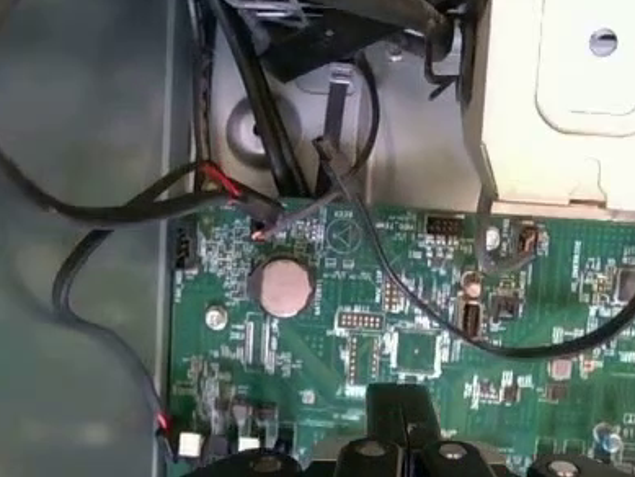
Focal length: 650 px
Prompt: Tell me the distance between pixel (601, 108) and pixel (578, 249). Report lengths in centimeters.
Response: 9.4

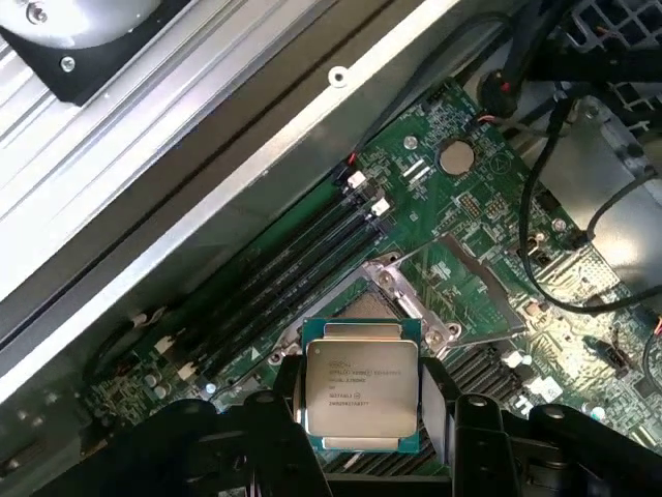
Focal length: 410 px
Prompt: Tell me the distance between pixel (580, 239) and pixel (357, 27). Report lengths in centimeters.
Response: 19.5

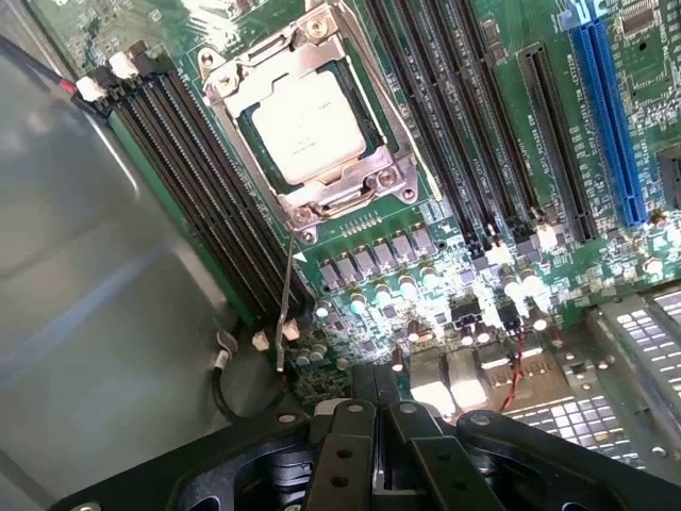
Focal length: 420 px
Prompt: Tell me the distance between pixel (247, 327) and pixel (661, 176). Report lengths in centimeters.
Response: 22.4

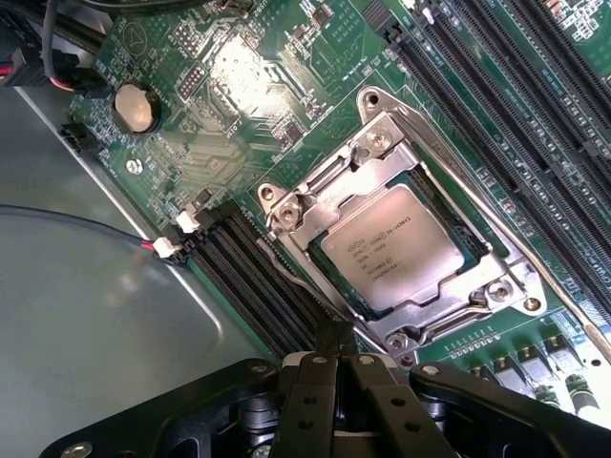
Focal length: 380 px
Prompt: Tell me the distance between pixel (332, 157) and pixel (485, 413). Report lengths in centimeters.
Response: 9.4

